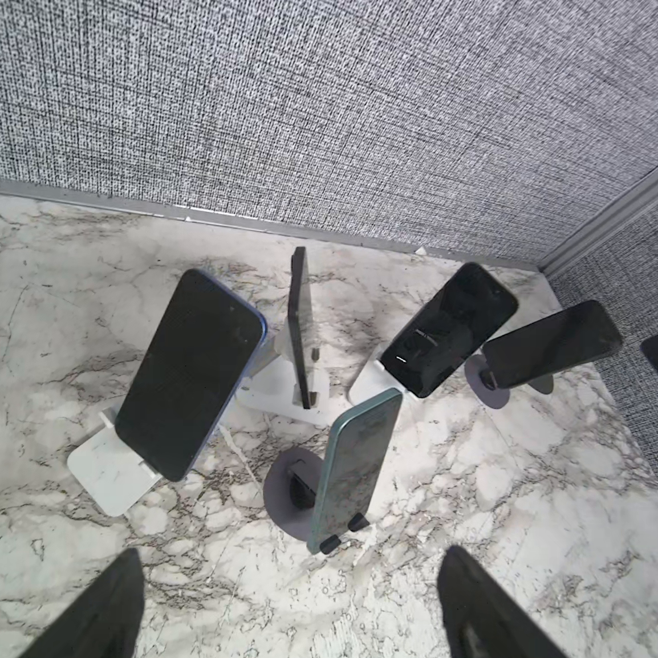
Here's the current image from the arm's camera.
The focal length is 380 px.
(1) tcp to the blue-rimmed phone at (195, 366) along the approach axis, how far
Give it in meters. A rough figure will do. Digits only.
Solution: 0.18
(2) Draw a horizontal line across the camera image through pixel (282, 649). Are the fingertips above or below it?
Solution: above
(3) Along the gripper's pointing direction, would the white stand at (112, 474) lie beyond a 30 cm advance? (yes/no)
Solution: no
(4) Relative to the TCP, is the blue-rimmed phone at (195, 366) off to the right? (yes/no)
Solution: no
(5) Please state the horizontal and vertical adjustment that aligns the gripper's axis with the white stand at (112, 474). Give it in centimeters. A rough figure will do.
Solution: left: 15 and down: 15
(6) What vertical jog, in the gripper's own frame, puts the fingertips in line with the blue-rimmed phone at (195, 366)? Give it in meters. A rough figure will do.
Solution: down: 0.04
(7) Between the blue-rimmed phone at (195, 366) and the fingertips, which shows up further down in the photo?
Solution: the fingertips
